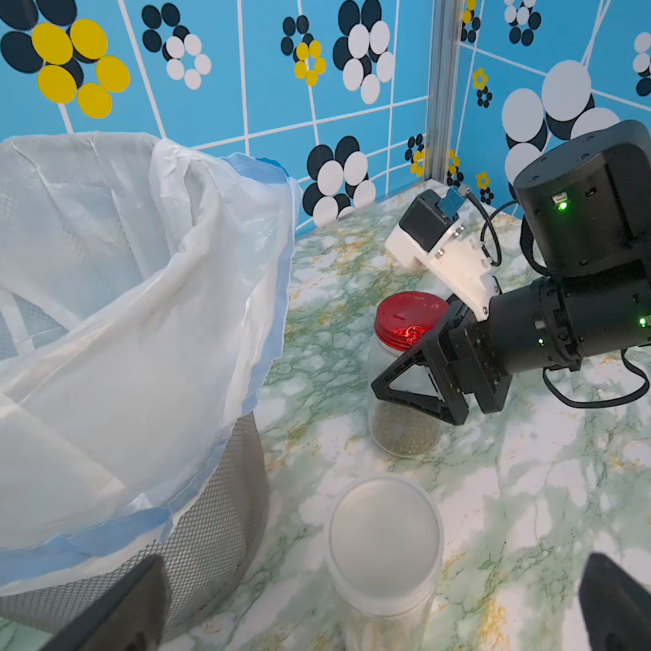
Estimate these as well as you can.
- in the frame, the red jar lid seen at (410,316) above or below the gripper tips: Above.
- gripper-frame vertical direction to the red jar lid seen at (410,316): Down.
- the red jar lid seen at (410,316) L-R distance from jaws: Right: 37mm.
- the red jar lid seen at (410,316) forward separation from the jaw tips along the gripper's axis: 253mm.
